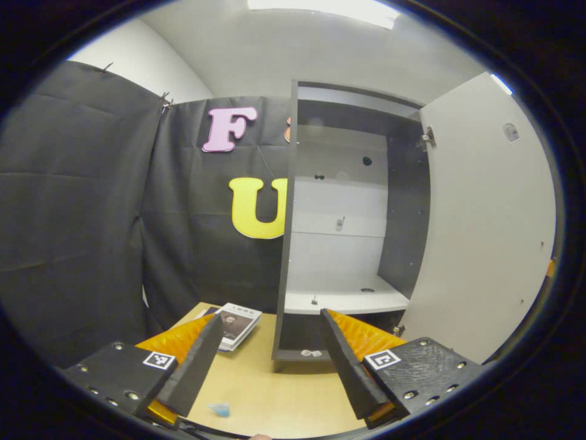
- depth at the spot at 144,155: 1.008 m
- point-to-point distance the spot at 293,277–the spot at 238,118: 1.196 m
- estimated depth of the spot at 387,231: 0.806 m
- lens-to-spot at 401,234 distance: 0.694 m
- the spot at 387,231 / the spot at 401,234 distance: 0.112 m
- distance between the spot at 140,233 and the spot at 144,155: 0.630 m
